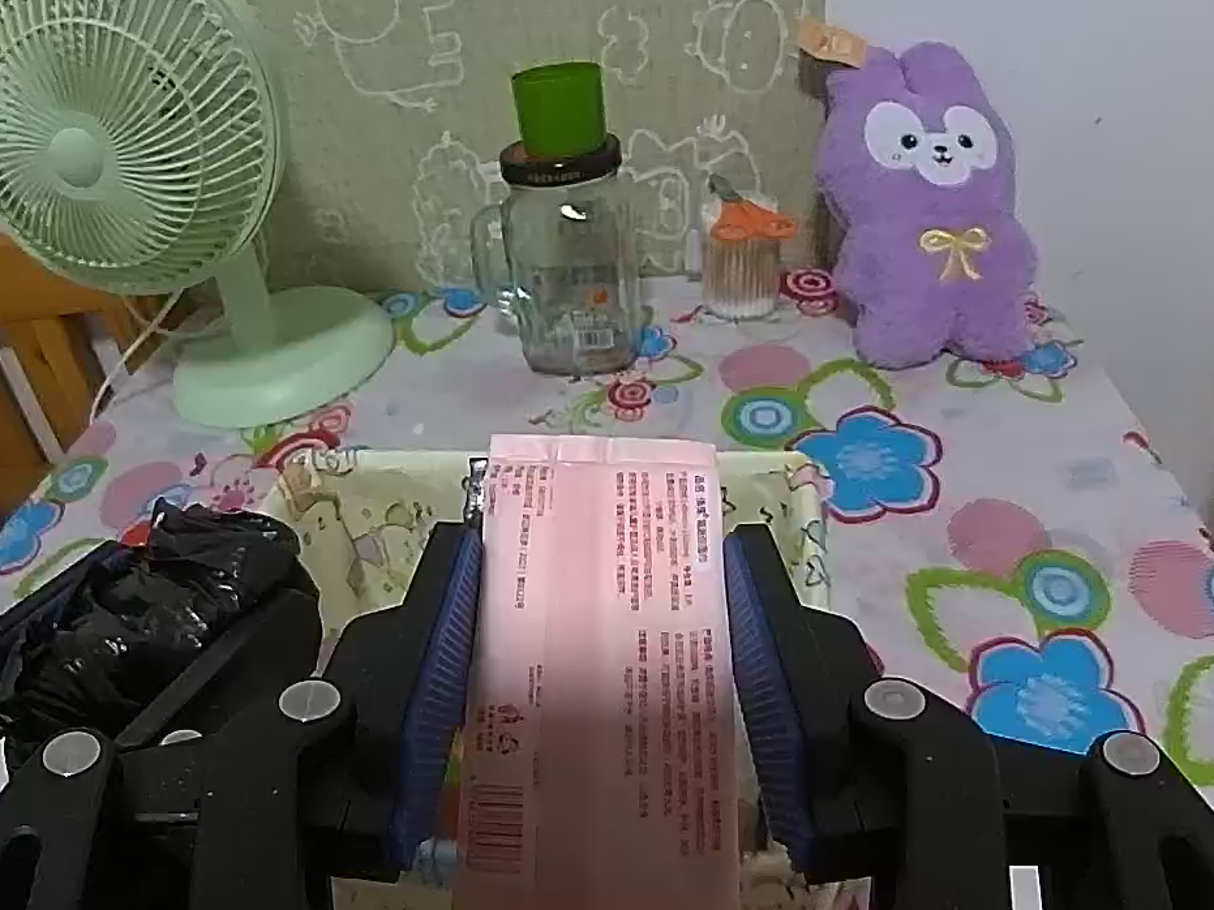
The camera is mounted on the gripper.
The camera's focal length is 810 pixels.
Between the purple plush and the green lid, which one has the shorter length in reality? green lid
To get the pink packet over to the purple plush, would it have to go right or left in the image? right
in the photo, does the pink packet have to go down or up to get to the green lid? up
To bring the green lid to the purple plush, should the robot move it toward the left or the right side of the image? right
Taking the purple plush as the reference, is the pink packet farther or closer from the camera's point of view? closer
Imagine the robot picked up the pink packet and placed it at the green lid. Would it have moved the object closer to the camera or farther from the camera? farther
